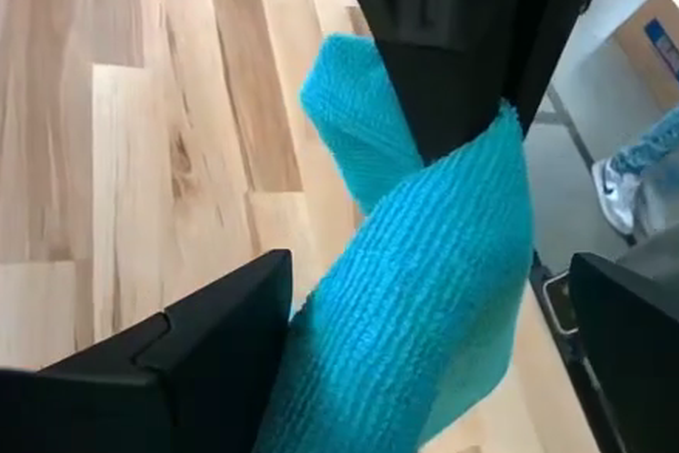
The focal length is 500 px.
How far from the tips of my gripper is the hanging teal towel located at column 424, row 296?
A. 0.012 meters
B. 0.027 meters

B.

